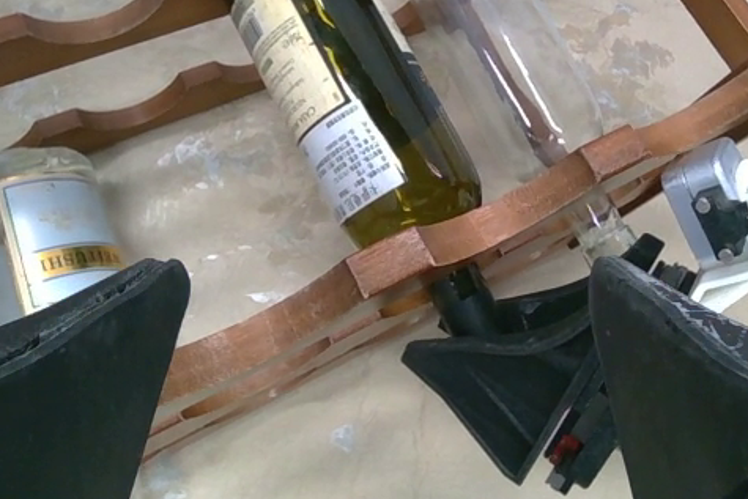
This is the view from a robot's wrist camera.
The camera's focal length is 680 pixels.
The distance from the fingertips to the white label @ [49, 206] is 0.296 m.
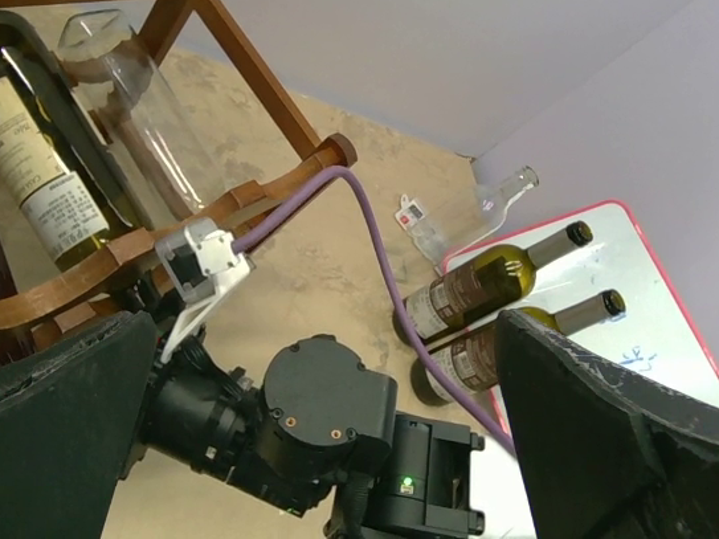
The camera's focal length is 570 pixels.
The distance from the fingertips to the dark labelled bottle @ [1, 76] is 0.356 m.
